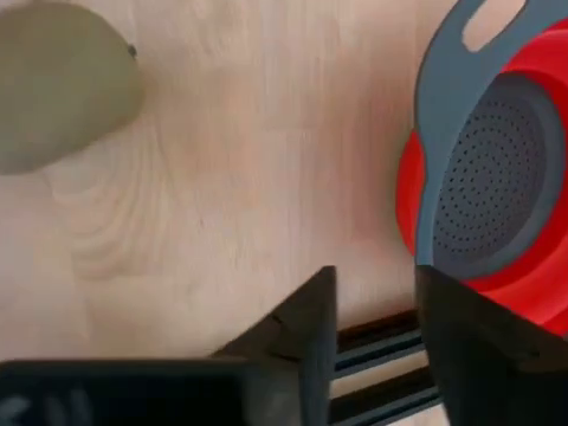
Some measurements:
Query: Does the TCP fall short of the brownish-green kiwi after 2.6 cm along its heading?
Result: Yes.
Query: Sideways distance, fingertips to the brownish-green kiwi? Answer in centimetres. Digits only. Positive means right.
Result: -12.3
